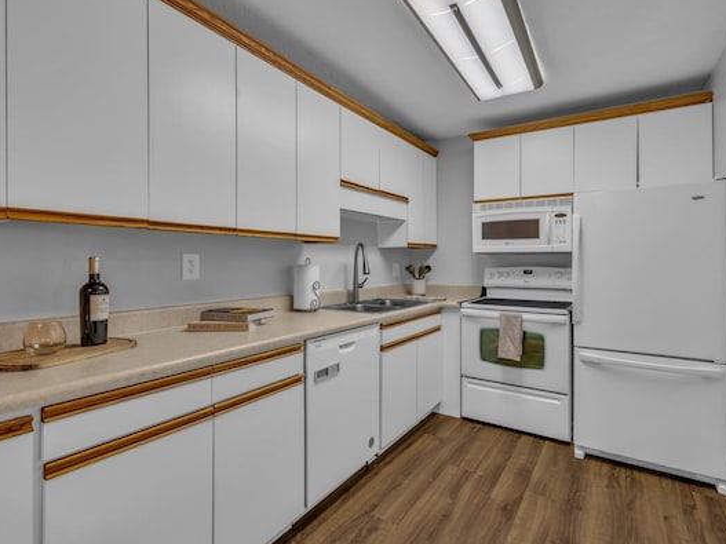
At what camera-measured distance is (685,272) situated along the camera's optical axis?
200 centimetres

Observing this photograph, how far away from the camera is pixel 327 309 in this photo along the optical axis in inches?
102

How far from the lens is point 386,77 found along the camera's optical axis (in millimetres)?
2499

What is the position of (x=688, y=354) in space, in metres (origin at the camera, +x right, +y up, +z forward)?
(1.78, -0.45, 2.00)

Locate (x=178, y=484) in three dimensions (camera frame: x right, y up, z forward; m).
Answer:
(-0.56, -0.65, 1.25)

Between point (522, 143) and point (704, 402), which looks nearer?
point (704, 402)

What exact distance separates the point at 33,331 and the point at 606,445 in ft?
9.19

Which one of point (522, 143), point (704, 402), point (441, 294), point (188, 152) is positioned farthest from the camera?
point (441, 294)

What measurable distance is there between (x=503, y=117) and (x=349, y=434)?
266 cm

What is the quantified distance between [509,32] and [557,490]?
2.34m

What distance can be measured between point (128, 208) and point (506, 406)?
253 cm

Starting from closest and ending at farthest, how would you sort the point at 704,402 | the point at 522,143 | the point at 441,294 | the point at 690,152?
the point at 704,402
the point at 690,152
the point at 522,143
the point at 441,294

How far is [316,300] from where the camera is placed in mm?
2401

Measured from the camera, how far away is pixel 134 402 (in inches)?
45.0

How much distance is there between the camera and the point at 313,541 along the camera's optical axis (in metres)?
1.70

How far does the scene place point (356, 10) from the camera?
71.9 inches

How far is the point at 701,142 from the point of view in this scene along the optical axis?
2297 millimetres

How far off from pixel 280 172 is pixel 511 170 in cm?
189

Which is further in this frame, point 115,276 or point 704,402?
point 704,402

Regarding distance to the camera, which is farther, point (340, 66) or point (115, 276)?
point (340, 66)

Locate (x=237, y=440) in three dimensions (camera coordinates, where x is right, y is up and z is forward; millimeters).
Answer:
(-439, -596, 1429)

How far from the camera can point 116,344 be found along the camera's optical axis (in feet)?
4.66

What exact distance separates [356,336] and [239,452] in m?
0.78
